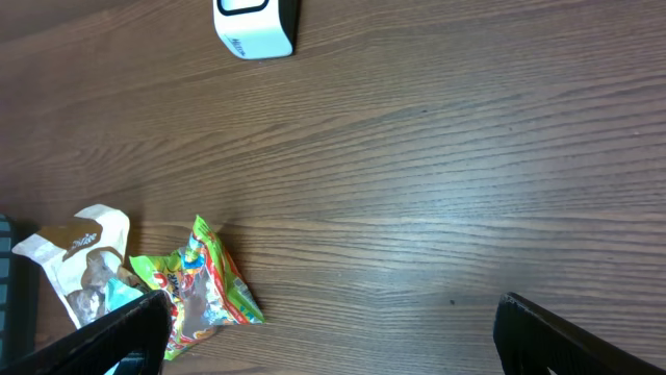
If someone slid the scanner at (255, 25) farther out on the gripper's same side, would it move right or left as seen by the camera? Left.
Fill the blank with left or right so the sentence is incorrect for the camera view: 'The gripper is not to the ___ of the scanner at (255, 25).' Right.
